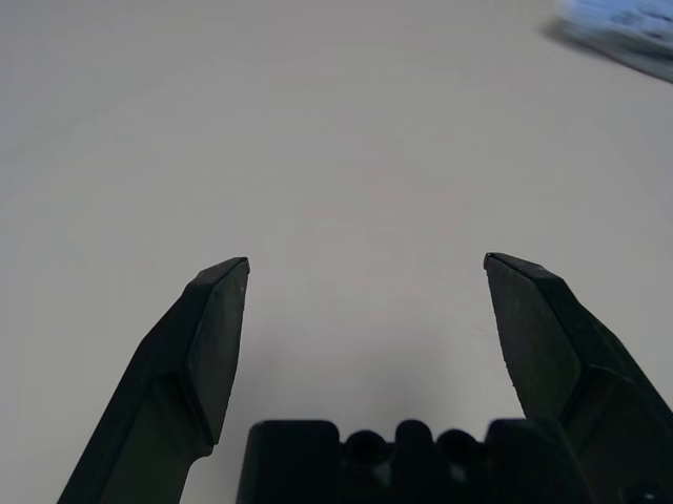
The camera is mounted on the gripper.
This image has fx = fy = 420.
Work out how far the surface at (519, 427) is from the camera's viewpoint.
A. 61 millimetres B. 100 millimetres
A.
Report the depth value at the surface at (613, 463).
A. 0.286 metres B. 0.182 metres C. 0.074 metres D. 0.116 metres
C.
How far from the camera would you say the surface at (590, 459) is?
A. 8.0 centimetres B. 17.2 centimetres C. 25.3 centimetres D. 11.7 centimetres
A.
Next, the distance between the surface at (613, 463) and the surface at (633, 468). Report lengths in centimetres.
0.5 centimetres
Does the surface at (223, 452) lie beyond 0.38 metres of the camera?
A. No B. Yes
A.
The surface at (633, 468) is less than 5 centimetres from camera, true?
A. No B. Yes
A.
